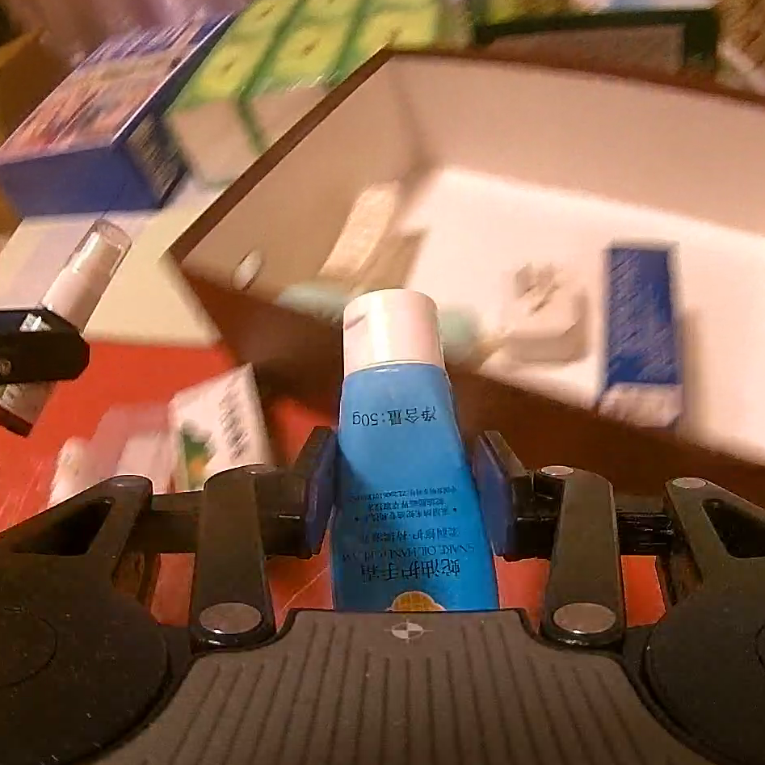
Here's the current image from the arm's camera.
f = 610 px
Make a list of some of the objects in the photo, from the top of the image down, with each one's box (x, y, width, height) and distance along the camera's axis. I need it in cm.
- green box: [346, 6, 97, 65], 49.9 cm
- green box: [244, 12, 112, 137], 50.0 cm
- green box: [163, 30, 111, 154], 50.1 cm
- blue box: [597, 245, 86, 183], 25.8 cm
- white charger: [498, 263, 90, 101], 33.9 cm
- white small box: [169, 366, 102, 125], 34.1 cm

